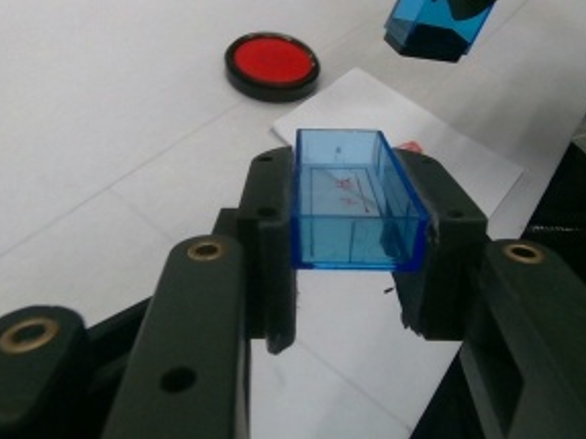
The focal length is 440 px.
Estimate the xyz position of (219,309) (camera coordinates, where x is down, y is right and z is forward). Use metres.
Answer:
(0.013, -0.011, 0.064)

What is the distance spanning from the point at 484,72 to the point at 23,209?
355 mm

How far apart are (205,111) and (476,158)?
0.188m

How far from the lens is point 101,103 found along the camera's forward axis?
0.289m

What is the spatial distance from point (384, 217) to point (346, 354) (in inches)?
5.43

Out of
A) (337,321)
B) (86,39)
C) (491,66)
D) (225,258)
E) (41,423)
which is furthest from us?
(491,66)

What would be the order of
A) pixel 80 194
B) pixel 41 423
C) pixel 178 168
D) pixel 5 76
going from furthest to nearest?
1. pixel 5 76
2. pixel 178 168
3. pixel 80 194
4. pixel 41 423

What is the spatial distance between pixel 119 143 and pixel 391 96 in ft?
0.634

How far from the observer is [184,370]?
54mm

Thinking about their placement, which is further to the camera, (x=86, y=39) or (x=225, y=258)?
(x=86, y=39)

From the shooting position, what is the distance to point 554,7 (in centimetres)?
47.3

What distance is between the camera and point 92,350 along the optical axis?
2.71 inches

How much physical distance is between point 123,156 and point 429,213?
221 millimetres

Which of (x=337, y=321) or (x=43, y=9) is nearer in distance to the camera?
(x=337, y=321)

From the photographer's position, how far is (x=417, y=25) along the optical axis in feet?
0.755

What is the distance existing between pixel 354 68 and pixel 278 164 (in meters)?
0.262

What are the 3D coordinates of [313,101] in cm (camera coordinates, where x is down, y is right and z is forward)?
(-8.4, 1.5, 31.6)

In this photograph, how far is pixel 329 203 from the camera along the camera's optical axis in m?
0.099

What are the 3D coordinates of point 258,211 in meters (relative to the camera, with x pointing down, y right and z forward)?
(-0.002, -0.007, 0.088)

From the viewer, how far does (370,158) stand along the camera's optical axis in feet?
0.407

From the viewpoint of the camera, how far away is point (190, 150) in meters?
0.274

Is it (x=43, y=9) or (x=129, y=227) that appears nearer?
(x=129, y=227)

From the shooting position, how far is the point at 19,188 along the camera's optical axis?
240 mm
